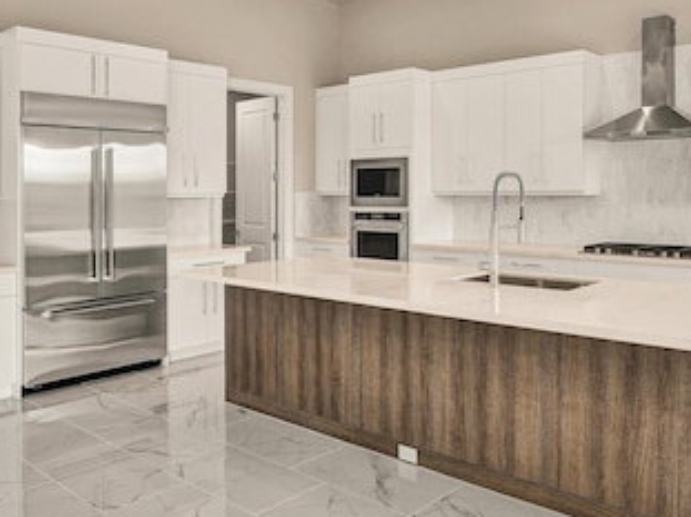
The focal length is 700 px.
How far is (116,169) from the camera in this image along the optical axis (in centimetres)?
511

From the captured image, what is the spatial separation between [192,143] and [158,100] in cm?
57

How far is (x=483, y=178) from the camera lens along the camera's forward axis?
5605 mm

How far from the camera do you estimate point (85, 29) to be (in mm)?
5500

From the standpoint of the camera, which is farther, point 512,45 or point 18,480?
point 512,45

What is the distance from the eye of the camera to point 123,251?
5.20 m

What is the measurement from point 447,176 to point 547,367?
3.35 metres

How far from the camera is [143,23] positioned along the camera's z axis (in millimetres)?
5787

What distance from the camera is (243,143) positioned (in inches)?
303

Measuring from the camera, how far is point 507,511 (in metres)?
2.87

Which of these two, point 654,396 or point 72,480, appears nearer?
point 654,396

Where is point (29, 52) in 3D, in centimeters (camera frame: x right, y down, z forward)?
(-199, -135, 471)

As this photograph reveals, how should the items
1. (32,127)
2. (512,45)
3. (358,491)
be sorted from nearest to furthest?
(358,491), (32,127), (512,45)

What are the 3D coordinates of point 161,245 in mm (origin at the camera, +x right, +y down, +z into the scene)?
(-1307, -123, 5381)

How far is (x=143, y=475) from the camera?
137 inches

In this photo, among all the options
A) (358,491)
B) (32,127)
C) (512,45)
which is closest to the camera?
(358,491)

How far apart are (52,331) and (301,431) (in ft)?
6.58

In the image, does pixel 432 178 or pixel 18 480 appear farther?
pixel 432 178

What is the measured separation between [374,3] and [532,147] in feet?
8.54

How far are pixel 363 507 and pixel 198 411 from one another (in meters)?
1.67

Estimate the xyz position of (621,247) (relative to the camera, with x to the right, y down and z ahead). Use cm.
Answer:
(197, -8, 474)

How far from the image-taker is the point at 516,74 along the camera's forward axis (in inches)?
208

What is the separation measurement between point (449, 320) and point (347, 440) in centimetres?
99
